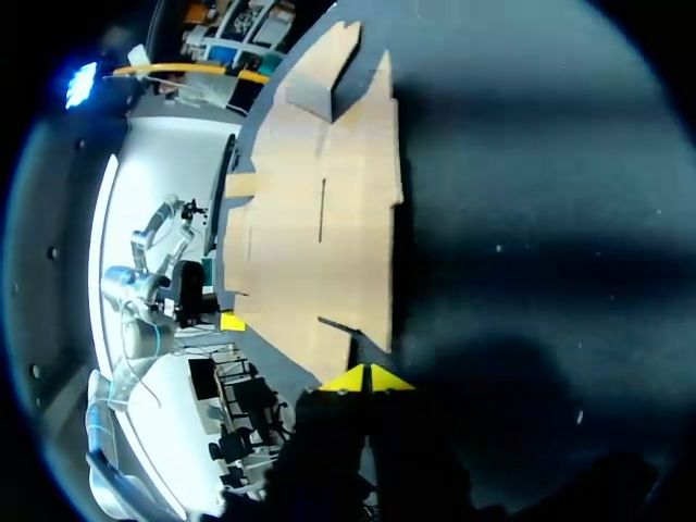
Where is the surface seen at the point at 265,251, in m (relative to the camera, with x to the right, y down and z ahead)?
(-0.106, -0.029, 0.228)

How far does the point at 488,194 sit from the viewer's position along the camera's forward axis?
0.067 meters

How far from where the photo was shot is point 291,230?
17.8cm

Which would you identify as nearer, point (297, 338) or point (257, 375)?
point (297, 338)

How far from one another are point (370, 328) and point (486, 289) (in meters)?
0.054

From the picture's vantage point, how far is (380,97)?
0.318 ft

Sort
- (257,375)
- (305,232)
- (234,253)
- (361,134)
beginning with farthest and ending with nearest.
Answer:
(257,375)
(234,253)
(305,232)
(361,134)

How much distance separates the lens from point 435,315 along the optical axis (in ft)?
0.276

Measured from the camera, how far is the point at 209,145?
2.405 metres

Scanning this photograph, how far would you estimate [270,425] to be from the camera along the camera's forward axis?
2141mm

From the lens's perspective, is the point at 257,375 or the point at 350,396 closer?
the point at 350,396

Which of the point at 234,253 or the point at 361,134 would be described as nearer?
the point at 361,134

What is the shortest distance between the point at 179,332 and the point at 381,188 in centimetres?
212.9

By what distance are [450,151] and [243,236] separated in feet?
1.054

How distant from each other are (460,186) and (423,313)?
52mm

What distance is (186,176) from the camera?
224.6cm

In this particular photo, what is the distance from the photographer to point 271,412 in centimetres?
231.4

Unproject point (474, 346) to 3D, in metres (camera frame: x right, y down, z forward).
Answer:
(0.039, 0.024, 0.071)

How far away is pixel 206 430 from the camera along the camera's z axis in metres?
2.319

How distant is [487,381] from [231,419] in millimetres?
1902

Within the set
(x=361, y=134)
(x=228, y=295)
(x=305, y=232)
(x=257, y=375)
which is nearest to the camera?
(x=361, y=134)

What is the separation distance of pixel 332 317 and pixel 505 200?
10.7 centimetres

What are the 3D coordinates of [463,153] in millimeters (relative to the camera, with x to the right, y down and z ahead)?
(39, -48, 73)
